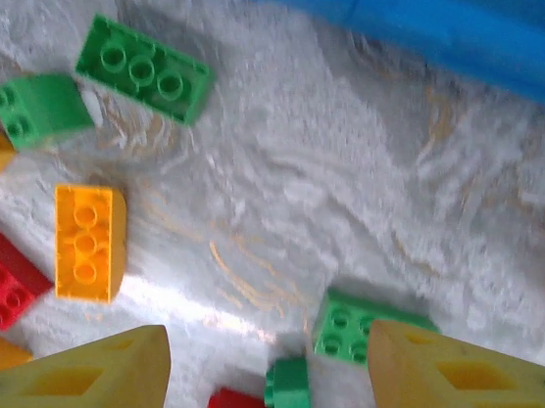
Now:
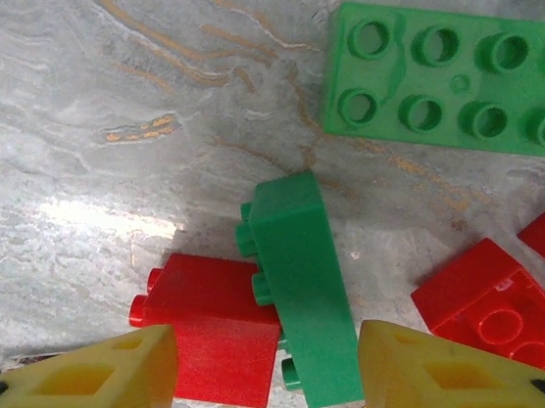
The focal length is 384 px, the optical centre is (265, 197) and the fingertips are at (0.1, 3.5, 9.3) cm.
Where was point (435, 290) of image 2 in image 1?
out of view
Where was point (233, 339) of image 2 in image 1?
out of view
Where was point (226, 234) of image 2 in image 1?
[254, 382]
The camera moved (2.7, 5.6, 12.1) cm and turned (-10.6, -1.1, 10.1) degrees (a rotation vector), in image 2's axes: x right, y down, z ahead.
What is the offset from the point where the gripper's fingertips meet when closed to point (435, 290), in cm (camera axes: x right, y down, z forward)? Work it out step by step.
Match in image 1: out of view, so can't triangulate
Depth: about 12.4 cm
Right of the camera = (x - centre x) * depth / focal length = (435 - 265) * 12.4 / 384 = 5.5 cm
Down from the camera = (y - centre y) * depth / focal length = (290 - 197) * 12.4 / 384 = 3.0 cm
From the fingertips = (right, down, depth) - fingertips = (5.5, 3.0, 12.4) - (0.1, 3.5, 9.3) = (5.4, -0.5, 3.1) cm
Between the fingers? no
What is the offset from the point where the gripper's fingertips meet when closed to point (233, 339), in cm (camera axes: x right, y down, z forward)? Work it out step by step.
Match in image 1: out of view, so can't triangulate
Depth: about 10.9 cm
Right of the camera = (x - centre x) * depth / focal length = (233 - 265) * 10.9 / 384 = -0.9 cm
Down from the camera = (y - centre y) * depth / focal length = (339 - 197) * 10.9 / 384 = 4.0 cm
From the fingertips = (right, down, depth) - fingertips = (-0.9, 4.0, 10.9) - (0.1, 3.5, 9.3) = (-1.0, 0.5, 1.6) cm
Between the fingers? maybe
